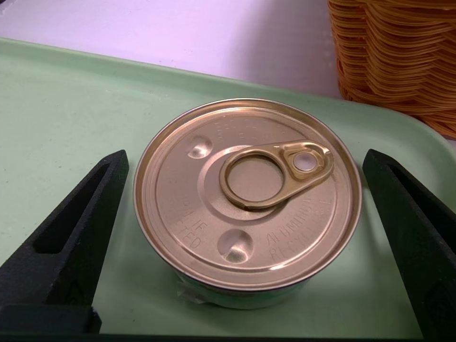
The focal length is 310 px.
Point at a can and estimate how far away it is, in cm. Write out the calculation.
Pixel: (248, 183)
Endpoints: (179, 116), (315, 274)
Apparent span = √((315 - 179)² + (274 - 116)²) = 208 px
Real span ≈ 6.9 cm
Distance = focal length · real span / apparent span = 310 · 6.9 / 208 = 10.3 cm
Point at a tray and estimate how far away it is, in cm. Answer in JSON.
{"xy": [45, 107], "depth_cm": 17.3}
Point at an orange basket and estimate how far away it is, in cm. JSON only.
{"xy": [427, 51], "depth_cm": 10.1}
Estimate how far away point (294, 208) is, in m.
0.093
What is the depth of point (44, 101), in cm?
17.6
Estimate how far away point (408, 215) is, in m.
0.088
